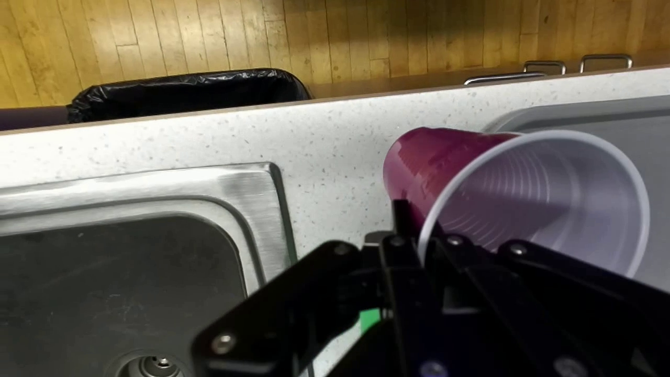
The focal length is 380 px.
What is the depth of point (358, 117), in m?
0.312
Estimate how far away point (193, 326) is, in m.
0.500
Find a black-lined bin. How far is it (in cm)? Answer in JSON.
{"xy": [189, 97], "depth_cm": 63.0}
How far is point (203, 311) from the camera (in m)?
0.494
